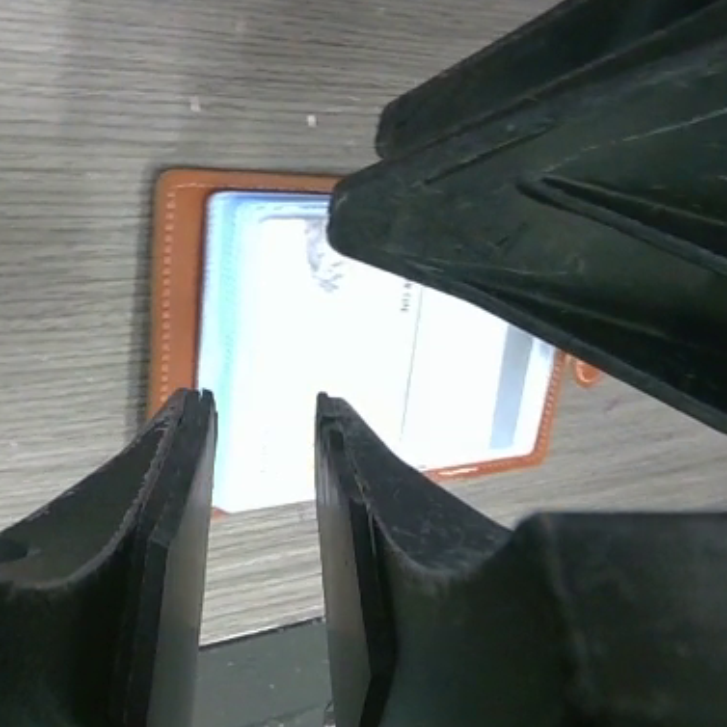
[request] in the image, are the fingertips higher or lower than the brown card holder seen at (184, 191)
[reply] Lower.
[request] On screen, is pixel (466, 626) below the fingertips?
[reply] Yes.
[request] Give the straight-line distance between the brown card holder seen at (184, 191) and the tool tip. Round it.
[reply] Approx. 8 cm.
